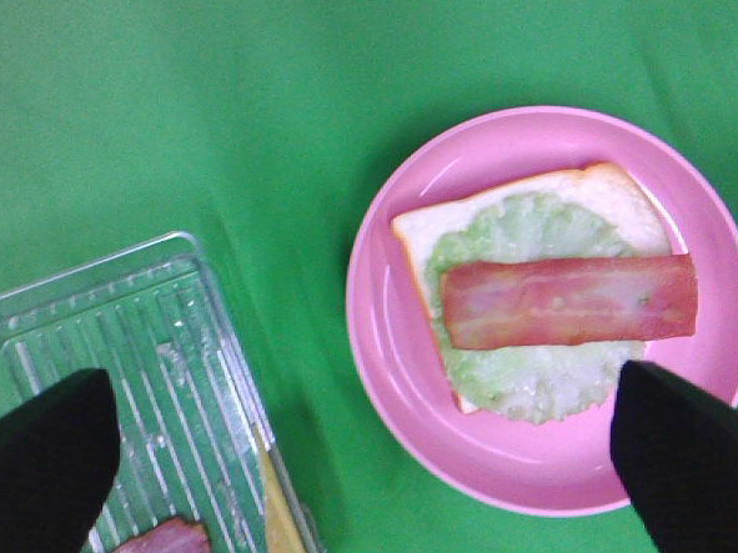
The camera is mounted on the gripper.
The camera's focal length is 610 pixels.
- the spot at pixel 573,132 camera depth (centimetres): 32.7
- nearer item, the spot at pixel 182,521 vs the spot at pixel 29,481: spot at pixel 29,481
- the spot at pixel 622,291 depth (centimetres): 31.5
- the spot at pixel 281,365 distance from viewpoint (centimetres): 34.0
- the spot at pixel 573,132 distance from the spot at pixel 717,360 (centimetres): 14.2
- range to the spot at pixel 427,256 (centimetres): 31.7
